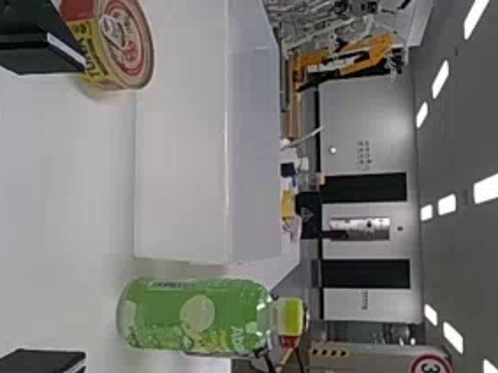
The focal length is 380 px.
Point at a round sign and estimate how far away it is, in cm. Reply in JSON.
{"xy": [430, 372], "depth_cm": 428.6}
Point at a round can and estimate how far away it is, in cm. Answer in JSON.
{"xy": [106, 21], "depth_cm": 27.2}
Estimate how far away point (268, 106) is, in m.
0.591
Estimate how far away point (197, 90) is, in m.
0.338
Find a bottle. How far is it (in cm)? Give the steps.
Pixel: (210, 317)
Opposite edges: (118, 312), (305, 322)
Span in the image = √((305 - 118)² + (322 - 312)²) = 187 px
Physical span ≈ 15.7 cm
Depth = focal length · physical span / span in the image = 380 · 15.7 / 187 = 31.9 cm
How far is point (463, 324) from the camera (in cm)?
578.8
